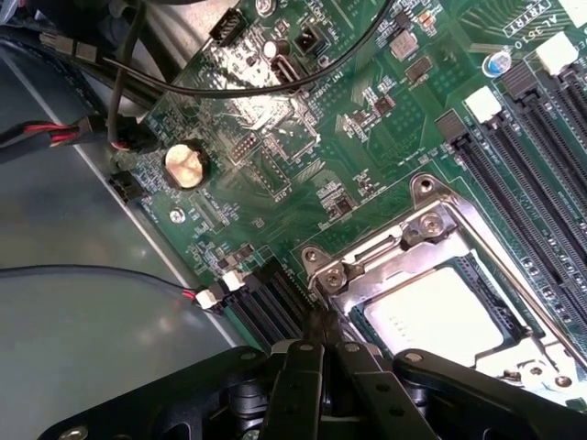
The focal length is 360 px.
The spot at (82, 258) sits 152 millimetres from the camera.
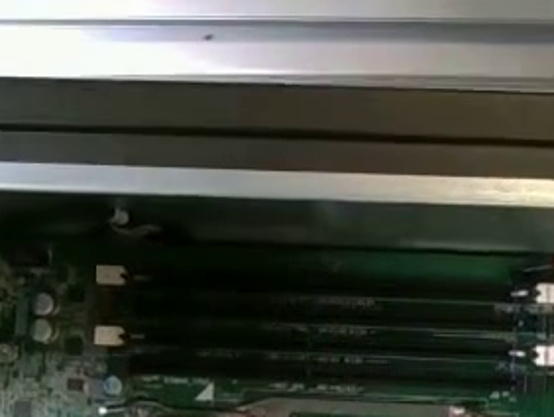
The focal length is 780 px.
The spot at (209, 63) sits 320 millimetres from the camera.
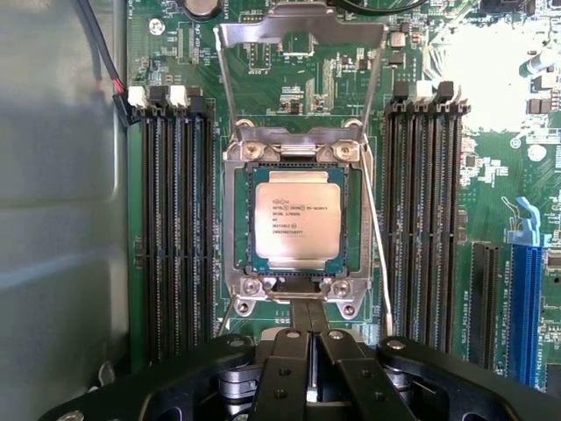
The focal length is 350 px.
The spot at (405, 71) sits 176 millimetres from the camera.
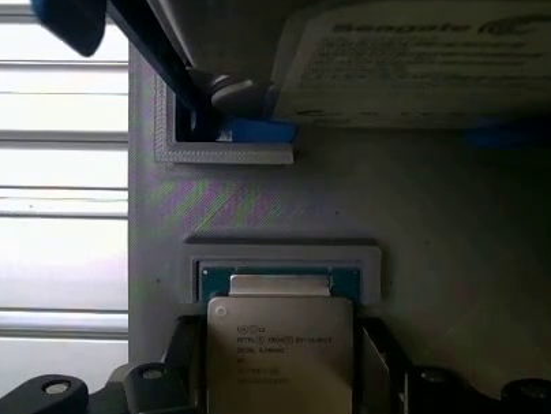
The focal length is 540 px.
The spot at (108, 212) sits 167 millimetres from the camera.
